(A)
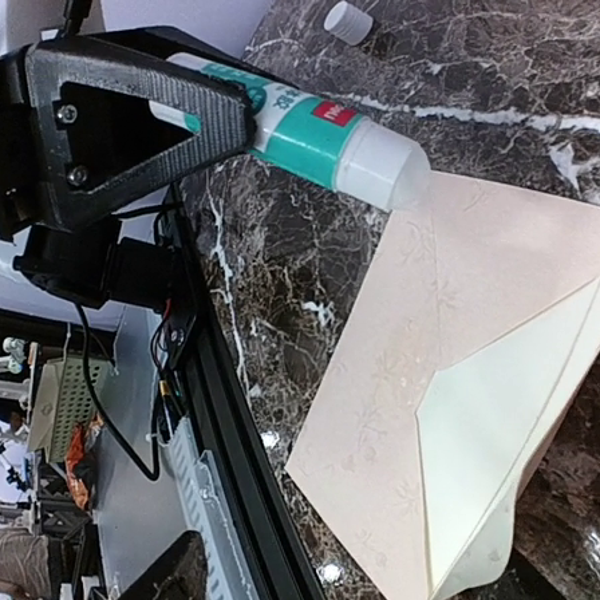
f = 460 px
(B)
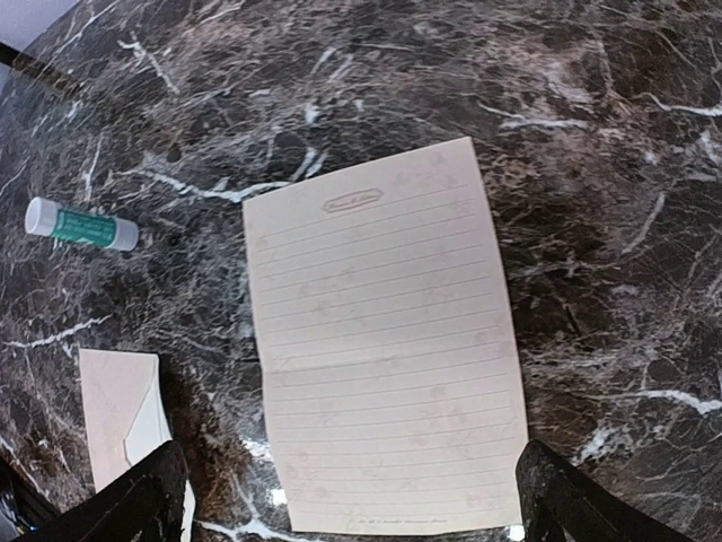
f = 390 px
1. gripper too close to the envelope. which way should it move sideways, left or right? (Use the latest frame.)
right
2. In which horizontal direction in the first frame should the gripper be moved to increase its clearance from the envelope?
left
